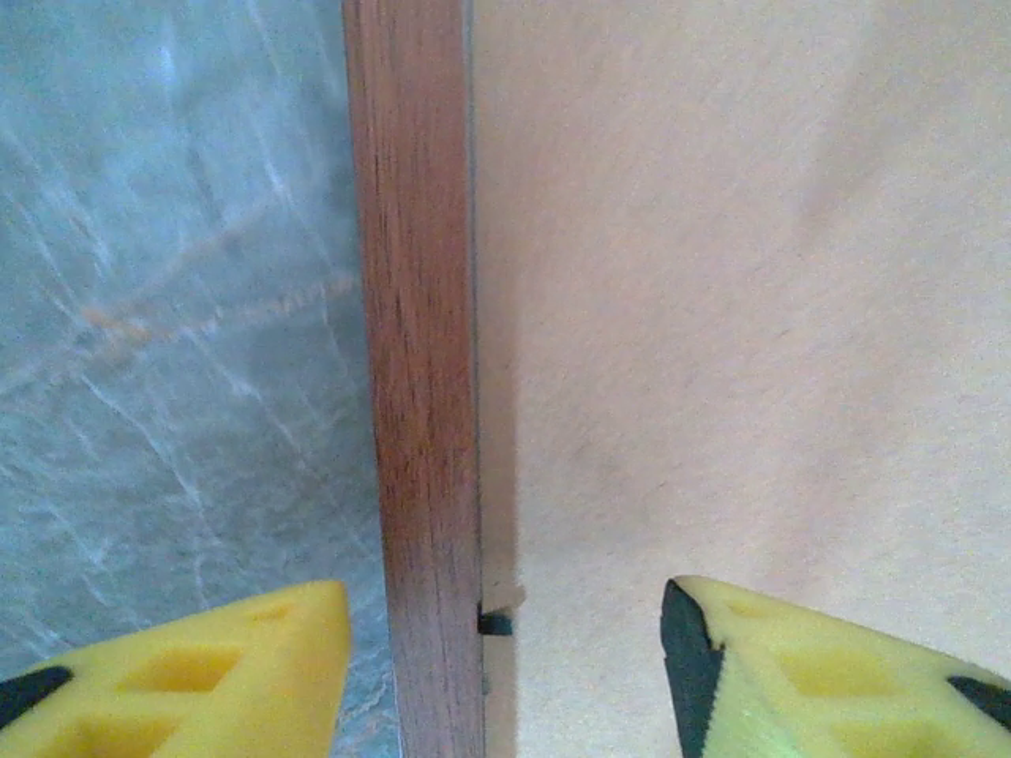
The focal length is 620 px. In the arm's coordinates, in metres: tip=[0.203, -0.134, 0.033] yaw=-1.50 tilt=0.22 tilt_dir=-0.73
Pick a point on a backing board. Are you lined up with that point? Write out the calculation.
Backing board: pixel (743, 285)
Spot straight below the gripper: (487, 534)
Gap right in the picture ≈ 0.046 m
Gap up in the picture ≈ 0.044 m
Picture right, in the arm's axes = (cos(yaw), sin(yaw)) = (cos(-1.50), sin(-1.50)) = (0.071, -0.997)
Picture up, in the arm's axes = (-sin(yaw), cos(yaw)) = (0.997, 0.071)
Move = gap right × picture right + gap up × picture up = 0.046 × (0.071, -0.997) + 0.044 × (0.997, 0.071) = (0.047, -0.043) m
New position = tip + move = (0.203, -0.134) + (0.047, -0.043) = (0.250, -0.177) m
Length of the move = √(0.047² + (-0.043)²) = 0.064 m
Lined up (within 0.02 m)? 0.064 ≥ 0.02, so no
